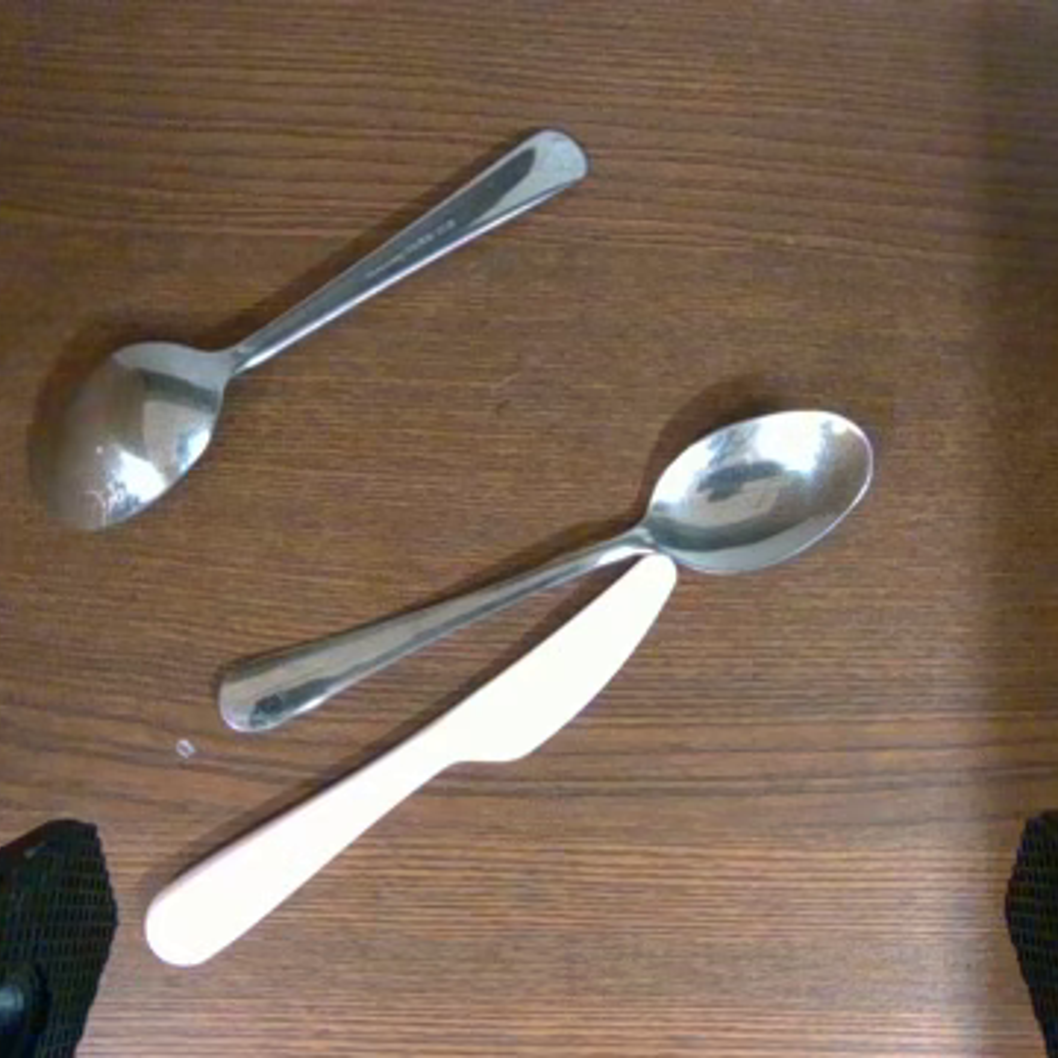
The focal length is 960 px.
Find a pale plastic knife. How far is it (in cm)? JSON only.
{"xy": [221, 897], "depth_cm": 26.3}
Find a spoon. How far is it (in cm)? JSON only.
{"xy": [771, 480], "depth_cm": 27.8}
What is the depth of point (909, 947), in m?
0.27
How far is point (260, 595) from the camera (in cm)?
27.4
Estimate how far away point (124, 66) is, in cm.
28.9
